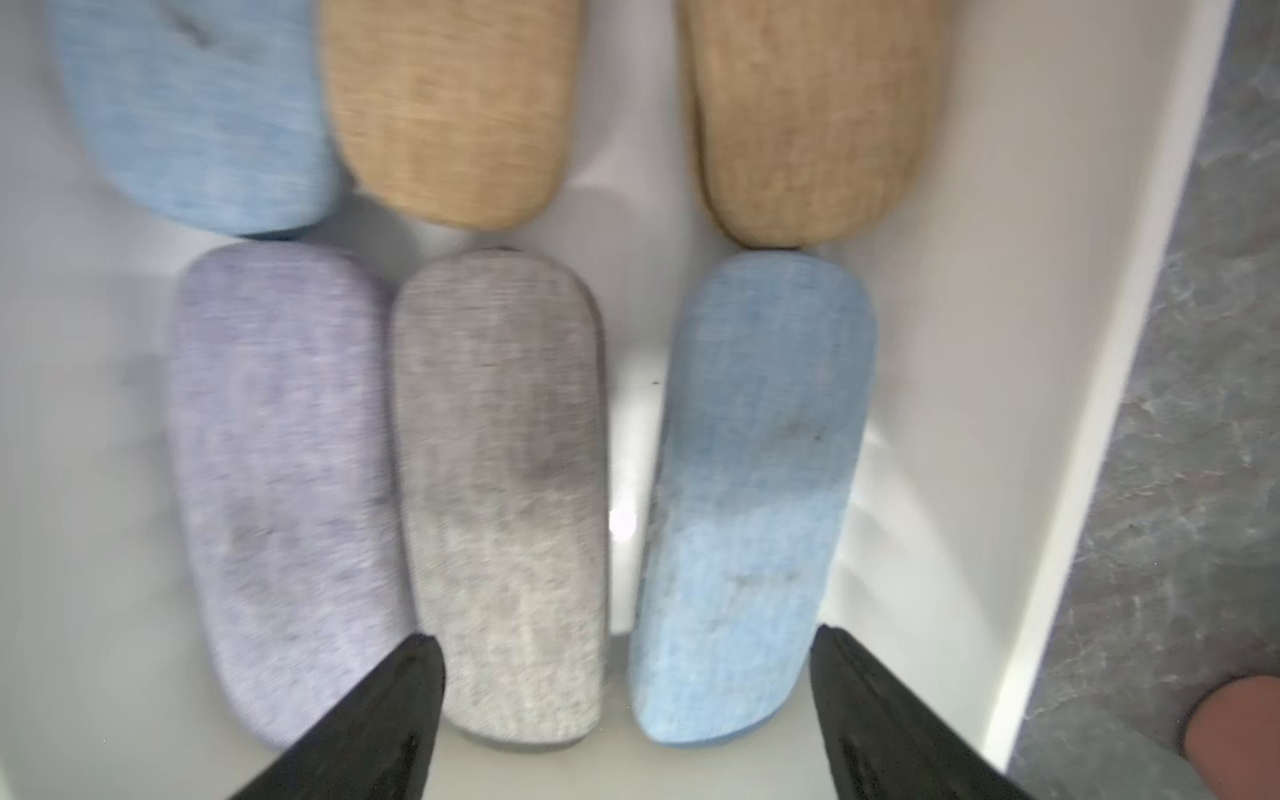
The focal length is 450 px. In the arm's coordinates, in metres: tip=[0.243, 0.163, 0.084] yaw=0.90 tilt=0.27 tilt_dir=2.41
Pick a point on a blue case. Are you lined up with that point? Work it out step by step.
Blue case: pixel (775, 337)
Spot straight below the gripper: (627, 504)
Gap right in the image: about 0.039 m
Gap up in the image: about 0.060 m
Image right, in the arm's axes = (cos(yaw), sin(yaw)) = (cos(0.90), sin(0.90)) = (0.622, 0.783)
Image up, in the arm's axes = (-sin(yaw), cos(yaw)) = (-0.783, 0.622)
Move = gap right * image right + gap up * image up = 0.039 * (0.622, 0.783) + 0.060 * (-0.783, 0.622) = (-0.023, 0.068) m
Target = tip + move = (0.243, 0.163) + (-0.023, 0.068) = (0.220, 0.231) m
Distance to move = sqrt((-0.023)^2 + 0.068^2) = 0.072 m
Lined up (within 0.02 m)? 0.072 >= 0.02, so no
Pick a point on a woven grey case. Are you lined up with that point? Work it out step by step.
Woven grey case: pixel (495, 326)
Spot straight below the gripper: (627, 504)
Gap right in the image: about -0.035 m
Gap up in the image: about 0.063 m
Image right, in the arm's axes = (cos(yaw), sin(yaw)) = (cos(0.90), sin(0.90)) = (0.622, 0.783)
Image up, in the arm's axes = (-sin(yaw), cos(yaw)) = (-0.783, 0.622)
Move = gap right * image right + gap up * image up = -0.035 * (0.622, 0.783) + 0.063 * (-0.783, 0.622) = (-0.071, 0.012) m
Target = tip + move = (0.243, 0.163) + (-0.071, 0.012) = (0.172, 0.175) m
Distance to move = sqrt((-0.071)^2 + 0.012^2) = 0.072 m
Lined up (within 0.02 m)? 0.072 >= 0.02, so no
